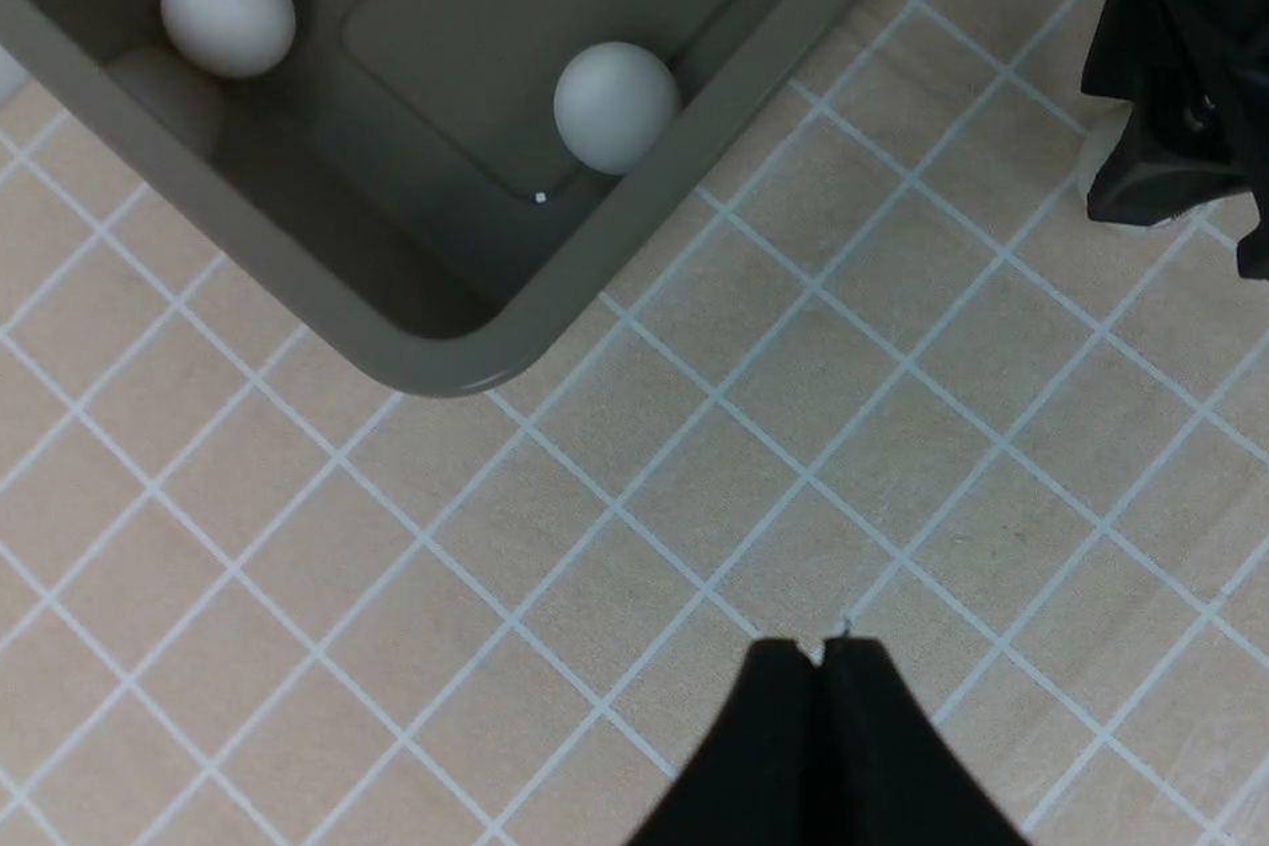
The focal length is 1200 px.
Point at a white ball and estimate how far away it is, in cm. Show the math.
Pixel: (615, 96)
Edge pixels: (571, 151), (652, 54)
Size in pixels = √((652 - 571)² + (151 - 54)²) = 126 px
Actual size ≈ 3.9 cm
Depth = focal length · actual size / size in pixels = 1200 · 3.9 / 126 = 37.1 cm
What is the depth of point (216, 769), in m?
0.377
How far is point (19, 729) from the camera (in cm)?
38.4
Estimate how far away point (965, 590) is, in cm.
36.8
